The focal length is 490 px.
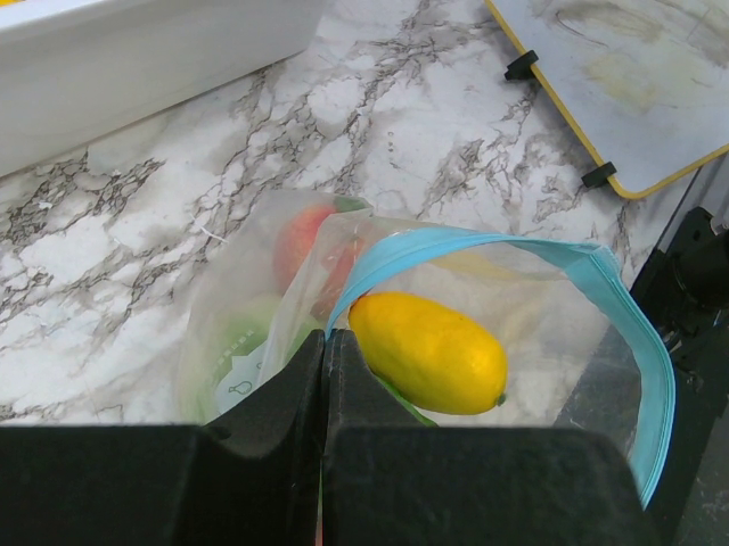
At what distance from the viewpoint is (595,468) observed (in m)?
0.032

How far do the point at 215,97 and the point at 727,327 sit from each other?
53.4 cm

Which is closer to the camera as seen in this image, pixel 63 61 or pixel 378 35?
pixel 63 61

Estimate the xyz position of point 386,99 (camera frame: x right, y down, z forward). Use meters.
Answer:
(0.022, -0.172, 0.490)

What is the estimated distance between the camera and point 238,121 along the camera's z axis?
1.406 ft

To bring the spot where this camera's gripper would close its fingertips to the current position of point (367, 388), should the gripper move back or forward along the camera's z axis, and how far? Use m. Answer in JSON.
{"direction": "back", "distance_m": 0.052}

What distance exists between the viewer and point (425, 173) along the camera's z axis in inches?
18.41

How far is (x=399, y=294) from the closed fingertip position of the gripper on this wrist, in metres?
0.139

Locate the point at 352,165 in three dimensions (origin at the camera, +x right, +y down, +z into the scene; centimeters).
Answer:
(-1.1, -9.7, 44.5)

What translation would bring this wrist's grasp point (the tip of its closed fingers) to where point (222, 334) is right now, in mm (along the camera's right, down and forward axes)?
(-86, 22, 186)

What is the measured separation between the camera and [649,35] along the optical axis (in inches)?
19.50

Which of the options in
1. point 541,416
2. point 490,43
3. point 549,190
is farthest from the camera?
point 490,43

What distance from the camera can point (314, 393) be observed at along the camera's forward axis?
0.334 ft

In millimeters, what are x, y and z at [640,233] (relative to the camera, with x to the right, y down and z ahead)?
(288, -41, 520)

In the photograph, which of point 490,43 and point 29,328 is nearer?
point 29,328

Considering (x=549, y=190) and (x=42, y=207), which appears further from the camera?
(x=549, y=190)

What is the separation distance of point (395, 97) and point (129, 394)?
1.186 feet

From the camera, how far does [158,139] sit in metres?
0.399

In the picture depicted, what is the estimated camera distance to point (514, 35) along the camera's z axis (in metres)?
0.548

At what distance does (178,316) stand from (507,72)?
0.428 metres

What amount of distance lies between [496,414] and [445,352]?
0.565 ft

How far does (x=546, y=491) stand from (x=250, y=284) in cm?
33.7

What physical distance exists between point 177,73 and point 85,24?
0.103 meters

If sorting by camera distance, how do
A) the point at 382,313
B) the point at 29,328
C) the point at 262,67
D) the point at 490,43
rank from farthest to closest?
1. the point at 490,43
2. the point at 262,67
3. the point at 29,328
4. the point at 382,313

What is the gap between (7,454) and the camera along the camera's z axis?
0.104 ft

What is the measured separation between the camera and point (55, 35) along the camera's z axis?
0.264 m

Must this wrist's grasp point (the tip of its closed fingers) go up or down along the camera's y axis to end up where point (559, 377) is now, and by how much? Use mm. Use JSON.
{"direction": "down", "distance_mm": 68}
